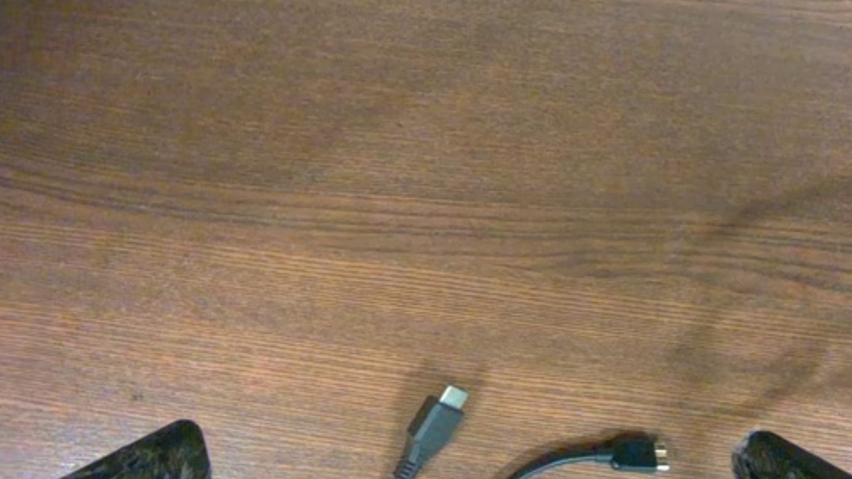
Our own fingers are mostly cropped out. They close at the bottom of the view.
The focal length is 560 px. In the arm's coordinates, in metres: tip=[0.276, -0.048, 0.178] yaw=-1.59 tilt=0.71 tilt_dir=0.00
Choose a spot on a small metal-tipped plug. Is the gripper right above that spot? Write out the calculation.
Small metal-tipped plug: at (638, 454)
Spot straight below the gripper: (486, 421)
Offset right in the image ~ 0.074 m
Offset up in the image ~ -0.015 m
Image right, in the arm's axes = (cos(yaw), sin(yaw)) = (cos(-1.59), sin(-1.59)) = (-0.019, -1.000)
Image up, in the arm's axes = (-sin(yaw), cos(yaw)) = (1.000, -0.019)
Move = offset right * image right + offset up * image up = 0.074 * (-0.019, -1.000) + (-0.015) * (1.000, -0.019) = (-0.016, -0.074) m
Goal = tip + move = (0.276, -0.048) + (-0.016, -0.074) = (0.260, -0.122) m
Distance to move = sqrt((-0.016)**2 + (-0.074)**2) = 0.076 m
Lined up (within 0.02 m)? 0.076 >= 0.02, so no
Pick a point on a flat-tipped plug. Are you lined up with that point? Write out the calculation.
Flat-tipped plug: at (437, 416)
Spot straight below the gripper: (486, 421)
Offset right in the image ~ -0.023 m
Offset up in the image ~ 0.003 m
Image right, in the arm's axes = (cos(yaw), sin(yaw)) = (cos(-1.59), sin(-1.59)) = (-0.019, -1.000)
Image up, in the arm's axes = (-sin(yaw), cos(yaw)) = (1.000, -0.019)
Move = offset right * image right + offset up * image up = -0.023 * (-0.019, -1.000) + 0.003 * (1.000, -0.019) = (0.003, 0.023) m
Goal = tip + move = (0.276, -0.048) + (0.003, 0.023) = (0.279, -0.025) m
Distance to move = sqrt(0.003**2 + 0.023**2) = 0.023 m
Lined up (within 0.02 m)? 0.023 >= 0.02, so no
